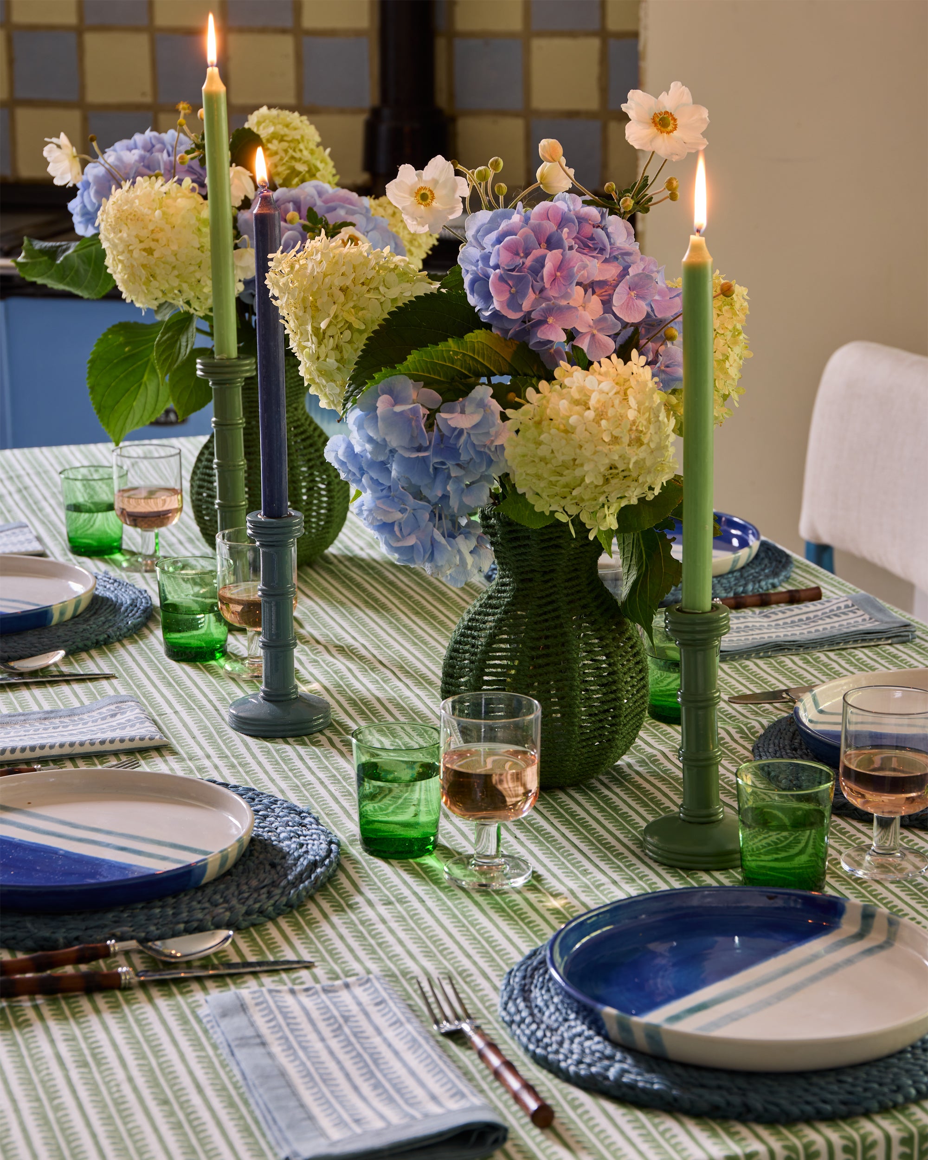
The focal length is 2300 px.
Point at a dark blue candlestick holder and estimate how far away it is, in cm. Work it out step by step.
Location: (277, 641)
Edges: (275, 520), (280, 736)
Apparent size = √((280 - 275)² + (736 - 520)²) = 216 px
Real size ≈ 16.1 cm
Distance from the camera = focal length · real size / apparent size = 2300 · 16.1 / 216 = 171.4 cm
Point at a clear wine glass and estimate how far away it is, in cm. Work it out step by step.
Location: (490, 780)
Edges: (487, 889), (490, 692)
Apparent size = √((490 - 487)² + (889 - 692)²) = 197 px
Real size ≈ 12.7 cm
Distance from the camera = focal length · real size / apparent size = 2300 · 12.7 / 197 = 148.3 cm
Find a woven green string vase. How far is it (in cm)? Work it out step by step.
Location: (553, 647)
Edges: (491, 506), (604, 770)
Apparent size = √((604 - 491)² + (770 - 506)²) = 287 px
Real size ≈ 20.1 cm
Distance from the camera = focal length · real size / apparent size = 2300 · 20.1 / 287 = 161.1 cm
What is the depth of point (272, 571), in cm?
170.4
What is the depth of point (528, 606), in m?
1.606
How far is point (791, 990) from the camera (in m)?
1.325
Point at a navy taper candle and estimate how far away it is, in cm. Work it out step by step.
Location: (268, 367)
Edges: (265, 186), (275, 516)
Apparent size = √((275 - 265)² + (516 - 186)²) = 330 px
Real size ≈ 24.1 cm
Distance from the camera = focal length · real size / apparent size = 2300 · 24.1 / 330 = 168.0 cm
